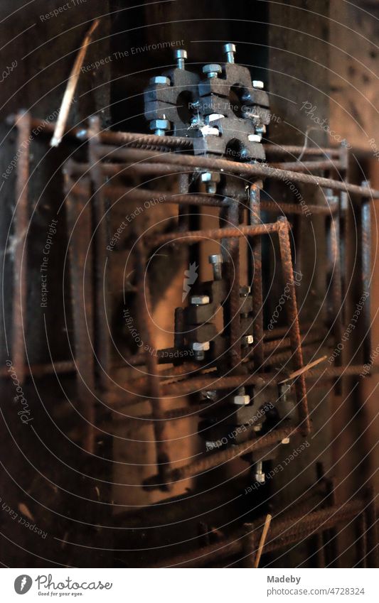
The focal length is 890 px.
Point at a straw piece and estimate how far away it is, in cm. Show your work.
Position in the image: (71, 87)
Opposite edges: (52, 145), (94, 20)
Span in pixels = √((94 − 52)² + (145 − 20)²) = 132 px
True span ≈ 12.4 cm
Distance = focal length × true span ÷ span in pixels = 890 × 12.4 ÷ 132 = 83.6 cm
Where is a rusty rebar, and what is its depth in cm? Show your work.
Position in the image: (20, 248)
Opposite edges: (20, 382), (24, 111)
Span in pixels = √((24 − 20)² + (382 − 111)²) = 271 px
True span ≈ 25.1 cm
Distance = focal length × true span ÷ span in pixels = 890 × 25.1 ÷ 271 = 82.4 cm
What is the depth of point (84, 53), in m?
0.850
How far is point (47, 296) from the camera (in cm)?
82.9
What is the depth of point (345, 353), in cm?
97.6
